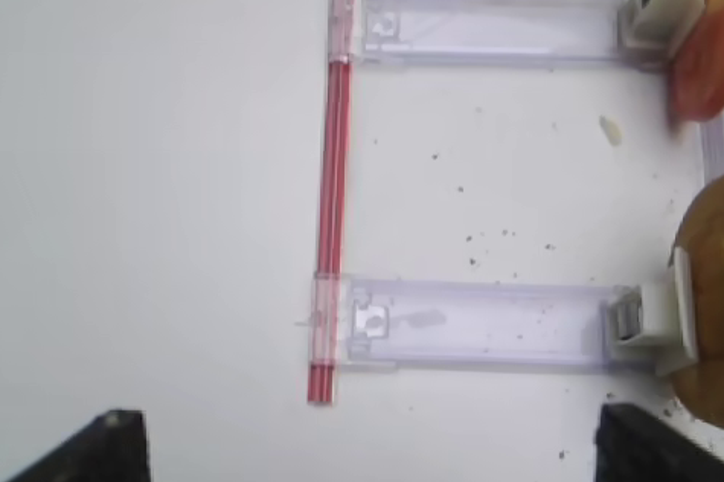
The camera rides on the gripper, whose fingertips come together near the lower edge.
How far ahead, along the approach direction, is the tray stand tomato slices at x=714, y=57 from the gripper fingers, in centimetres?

Around 19.9 cm

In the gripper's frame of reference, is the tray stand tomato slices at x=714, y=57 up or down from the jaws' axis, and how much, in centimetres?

Up: 4.7 cm

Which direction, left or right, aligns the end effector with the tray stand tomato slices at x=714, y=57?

Right

